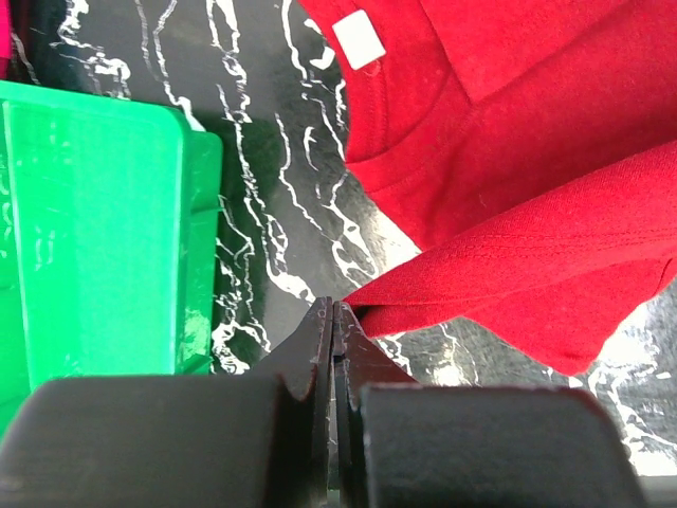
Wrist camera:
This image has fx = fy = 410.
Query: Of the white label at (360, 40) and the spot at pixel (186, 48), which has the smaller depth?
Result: the white label at (360, 40)
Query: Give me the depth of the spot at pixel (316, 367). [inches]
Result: roughly 3.4 in
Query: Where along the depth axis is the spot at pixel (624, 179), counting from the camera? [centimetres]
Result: roughly 17.2 cm
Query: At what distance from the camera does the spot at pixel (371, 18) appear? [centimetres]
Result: roughly 23.6 cm
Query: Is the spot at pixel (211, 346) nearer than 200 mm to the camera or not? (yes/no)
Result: no
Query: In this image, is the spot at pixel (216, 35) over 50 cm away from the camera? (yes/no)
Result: no
